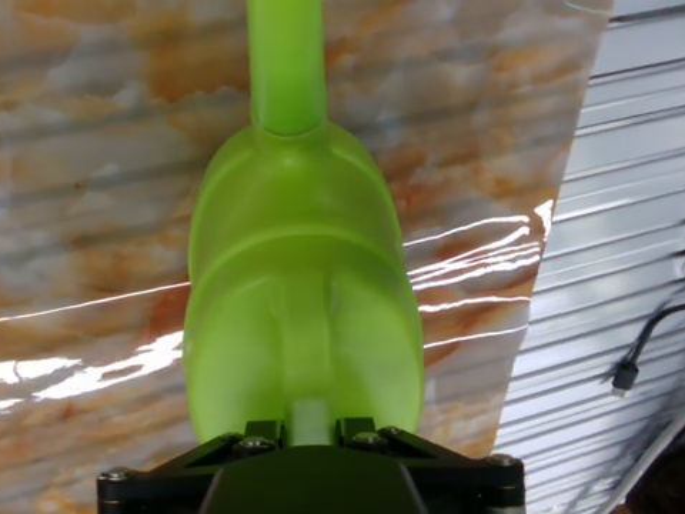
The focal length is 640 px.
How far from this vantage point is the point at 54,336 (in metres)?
0.449

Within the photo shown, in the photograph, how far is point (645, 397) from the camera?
800 mm

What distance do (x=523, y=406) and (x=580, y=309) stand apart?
0.143 m

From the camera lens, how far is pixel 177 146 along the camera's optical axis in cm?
39.1

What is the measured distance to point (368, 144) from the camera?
0.436m

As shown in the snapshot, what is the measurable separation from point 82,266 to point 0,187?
0.074m

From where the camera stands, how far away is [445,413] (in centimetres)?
67.2

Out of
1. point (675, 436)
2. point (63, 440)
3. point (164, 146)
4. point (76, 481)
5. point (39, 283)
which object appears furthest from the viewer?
point (675, 436)

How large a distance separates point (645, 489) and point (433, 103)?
0.735 meters

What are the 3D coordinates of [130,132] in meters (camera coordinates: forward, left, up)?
(0.376, 0.124, 0.073)

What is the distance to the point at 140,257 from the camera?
1.416ft

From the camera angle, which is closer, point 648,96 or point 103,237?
point 103,237

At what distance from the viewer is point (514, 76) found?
44.1 centimetres

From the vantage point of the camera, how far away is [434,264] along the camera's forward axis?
52.9 cm

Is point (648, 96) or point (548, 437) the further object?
point (548, 437)

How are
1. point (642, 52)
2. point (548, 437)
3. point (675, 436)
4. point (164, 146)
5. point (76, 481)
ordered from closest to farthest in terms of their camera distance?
point (164, 146), point (642, 52), point (76, 481), point (548, 437), point (675, 436)

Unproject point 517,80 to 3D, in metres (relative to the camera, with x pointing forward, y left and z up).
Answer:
(0.444, -0.118, 0.119)

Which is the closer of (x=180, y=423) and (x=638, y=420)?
(x=180, y=423)

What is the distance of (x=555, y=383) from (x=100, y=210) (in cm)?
51.8

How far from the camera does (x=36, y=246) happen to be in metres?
0.401

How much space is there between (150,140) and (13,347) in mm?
186

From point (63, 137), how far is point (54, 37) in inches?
2.25

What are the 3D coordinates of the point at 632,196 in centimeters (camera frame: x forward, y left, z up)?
(55.7, -24.4, 5.1)
